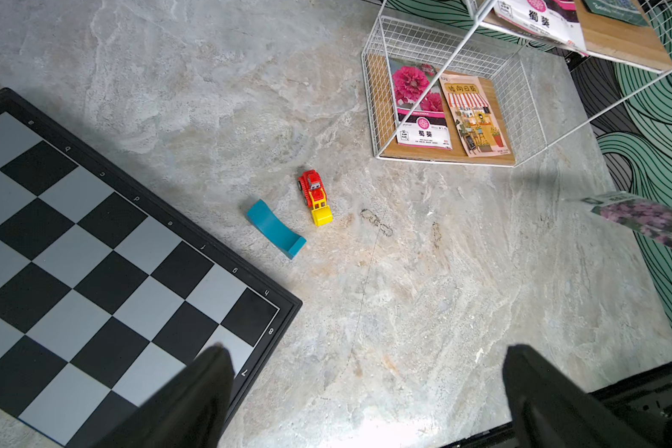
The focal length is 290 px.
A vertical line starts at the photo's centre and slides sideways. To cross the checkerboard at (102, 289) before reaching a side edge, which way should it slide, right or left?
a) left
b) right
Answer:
a
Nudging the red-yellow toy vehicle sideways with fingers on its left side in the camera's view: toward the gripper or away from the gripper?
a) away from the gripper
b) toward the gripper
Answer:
b
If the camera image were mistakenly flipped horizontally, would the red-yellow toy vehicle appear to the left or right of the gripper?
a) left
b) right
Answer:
b
